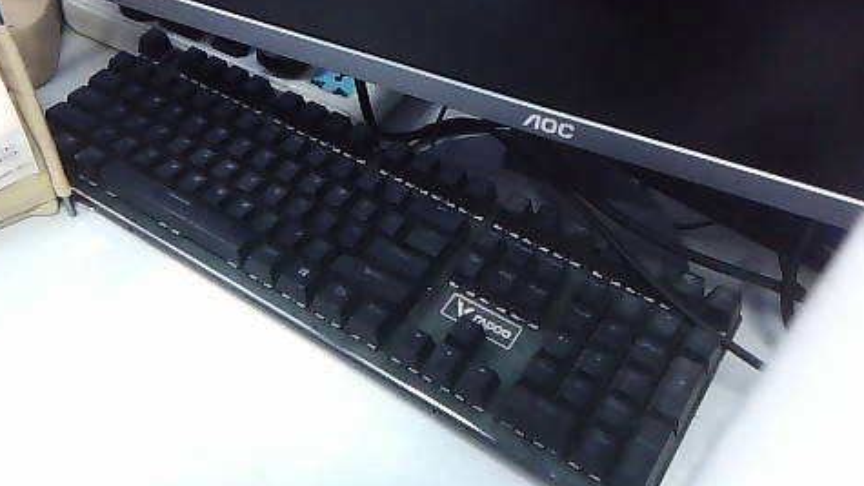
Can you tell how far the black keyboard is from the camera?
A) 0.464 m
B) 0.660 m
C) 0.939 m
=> A) 0.464 m
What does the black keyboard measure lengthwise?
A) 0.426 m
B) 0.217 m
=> A) 0.426 m
